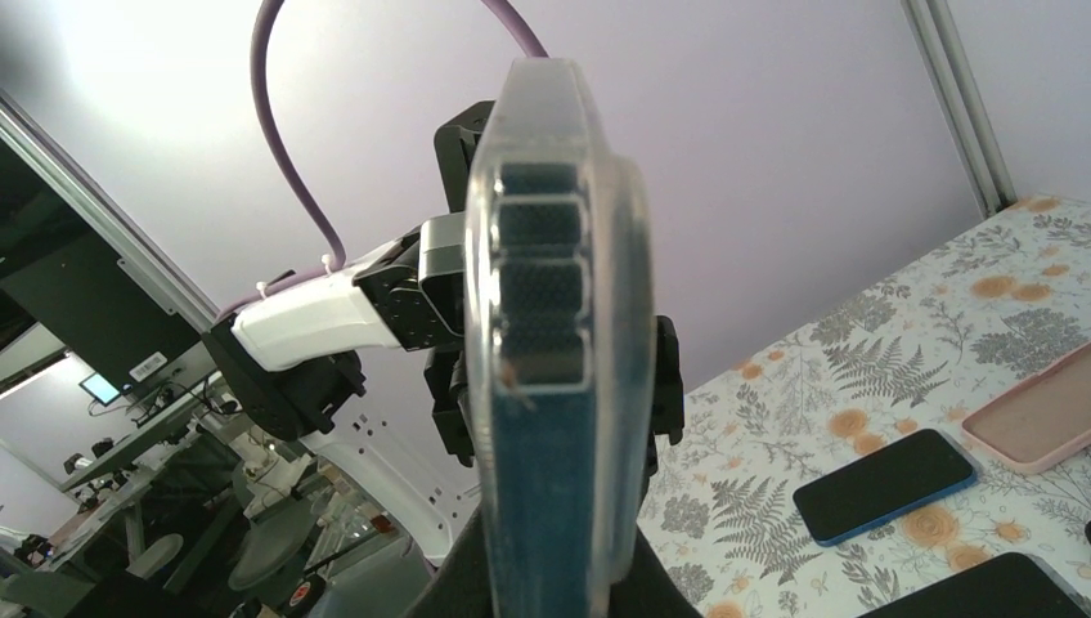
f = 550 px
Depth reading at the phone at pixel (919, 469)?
The depth is 49.5cm.
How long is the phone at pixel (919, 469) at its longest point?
Around 14.8cm, longest side.
